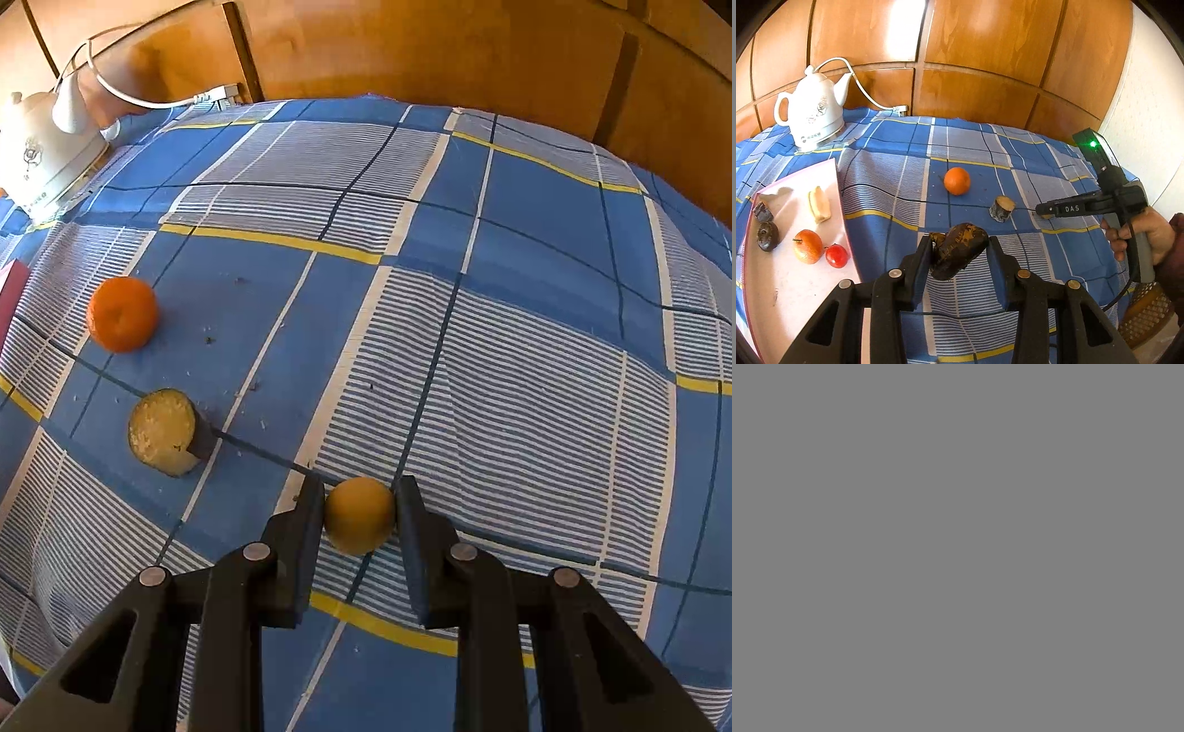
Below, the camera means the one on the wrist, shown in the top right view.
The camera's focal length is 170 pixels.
From the camera, the mandarin at x=957, y=180 is more distant than the small red fruit at x=837, y=255 by 111 mm.
Along the camera's viewing axis, the blue checked tablecloth at x=1016, y=157 is 384 mm out.
The z-distance from the camera to the cut banana stub at x=1002, y=209 is 233 mm.
